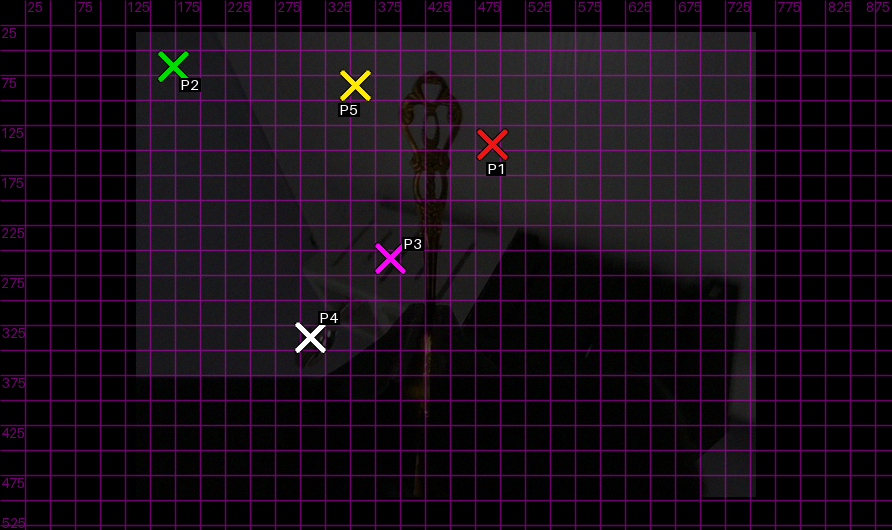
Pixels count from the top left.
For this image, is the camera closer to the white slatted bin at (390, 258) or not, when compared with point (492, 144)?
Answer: no
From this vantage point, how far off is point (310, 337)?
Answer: 0.435 m
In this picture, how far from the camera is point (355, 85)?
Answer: 0.354 m
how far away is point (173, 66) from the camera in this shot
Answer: 0.404 m
